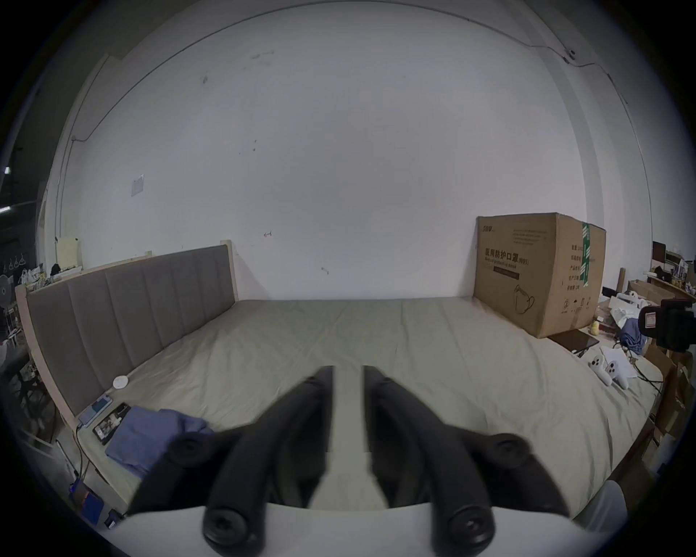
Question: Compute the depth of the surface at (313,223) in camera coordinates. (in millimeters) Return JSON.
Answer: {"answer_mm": 1113}

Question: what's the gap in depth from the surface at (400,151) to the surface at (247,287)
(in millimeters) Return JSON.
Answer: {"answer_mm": 226}

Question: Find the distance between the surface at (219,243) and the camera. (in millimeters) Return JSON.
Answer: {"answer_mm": 1155}

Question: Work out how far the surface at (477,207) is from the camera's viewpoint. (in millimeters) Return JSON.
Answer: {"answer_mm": 1029}

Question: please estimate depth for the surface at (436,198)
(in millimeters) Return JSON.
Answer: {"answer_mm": 1039}

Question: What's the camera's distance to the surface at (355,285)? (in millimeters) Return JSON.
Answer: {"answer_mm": 1180}

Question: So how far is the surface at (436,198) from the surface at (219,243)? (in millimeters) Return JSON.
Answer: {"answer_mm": 1350}

